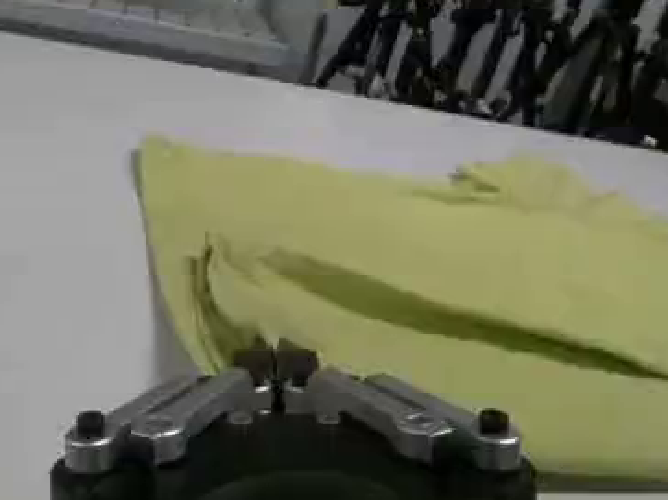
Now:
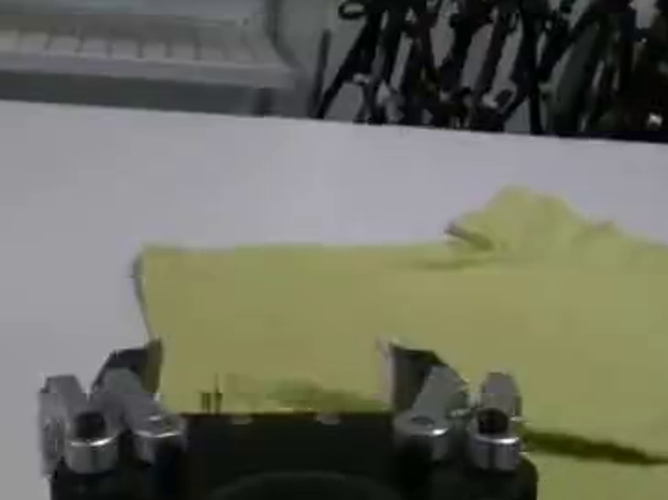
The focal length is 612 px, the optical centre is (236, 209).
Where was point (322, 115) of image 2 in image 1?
hidden
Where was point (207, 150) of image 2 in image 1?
[187, 98]
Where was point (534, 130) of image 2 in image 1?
hidden
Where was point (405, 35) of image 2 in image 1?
[405, 26]
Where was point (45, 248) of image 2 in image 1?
out of view
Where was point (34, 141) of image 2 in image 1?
out of view
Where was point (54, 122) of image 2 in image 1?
[15, 51]
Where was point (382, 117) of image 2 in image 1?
hidden
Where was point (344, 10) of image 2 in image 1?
out of view
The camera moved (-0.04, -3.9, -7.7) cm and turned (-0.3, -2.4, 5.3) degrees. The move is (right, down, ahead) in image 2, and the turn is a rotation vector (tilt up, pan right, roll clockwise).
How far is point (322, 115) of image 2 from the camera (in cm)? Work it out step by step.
Same point in image 1: hidden, so can't triangulate
Estimated depth: about 158.4 cm
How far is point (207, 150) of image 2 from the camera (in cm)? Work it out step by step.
Same point in image 1: (187, 98)
Lens distortion: small
Without the rotation = (187, 98) rotated by (0.3, 2.4, -5.3) degrees = (202, 99)
Disparity in y = 99 - 150 = -51 px
Pixels from centre = 99 - 209 = -110 px
Depth = (focal length * move down - pixels from centre * move ahead) / disparity = (612 * (-3.9) - (-110) * (-7.7)) / (-51) = (-2386.8 - 847) / (-51) = -3233.8 / (-51) = 63.4 cm
